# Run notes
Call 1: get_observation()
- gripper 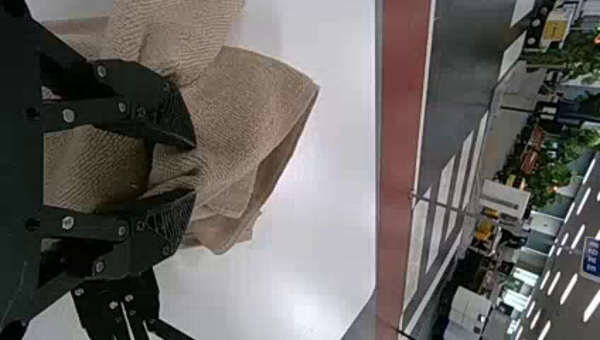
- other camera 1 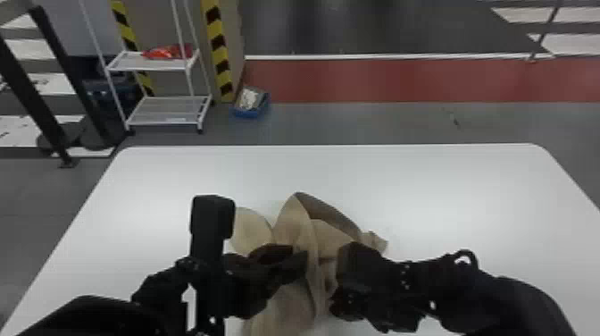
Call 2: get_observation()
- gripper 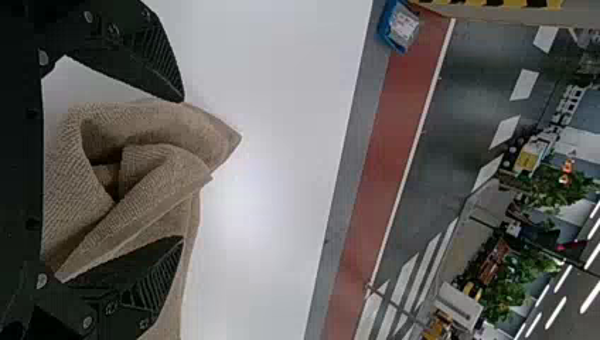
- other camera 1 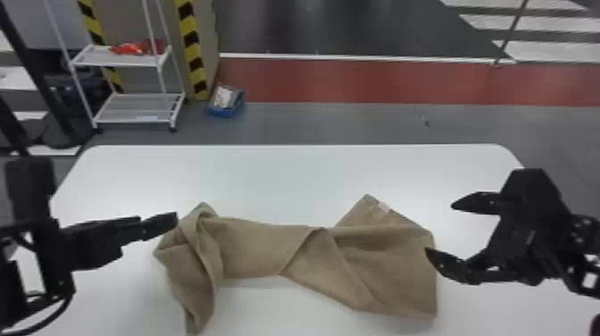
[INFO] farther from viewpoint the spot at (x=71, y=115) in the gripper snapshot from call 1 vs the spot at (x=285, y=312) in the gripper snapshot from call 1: The spot at (x=285, y=312) in the gripper snapshot from call 1
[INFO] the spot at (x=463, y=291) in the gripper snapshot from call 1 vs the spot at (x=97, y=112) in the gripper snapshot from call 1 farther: The spot at (x=463, y=291) in the gripper snapshot from call 1
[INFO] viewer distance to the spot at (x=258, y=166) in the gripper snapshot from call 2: 399mm
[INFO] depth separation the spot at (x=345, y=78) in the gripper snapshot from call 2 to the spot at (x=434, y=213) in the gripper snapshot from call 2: 4098mm
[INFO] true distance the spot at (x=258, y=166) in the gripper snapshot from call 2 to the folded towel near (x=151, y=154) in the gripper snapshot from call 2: 169mm
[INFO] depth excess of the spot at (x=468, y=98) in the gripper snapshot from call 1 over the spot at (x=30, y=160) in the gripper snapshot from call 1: 4298mm
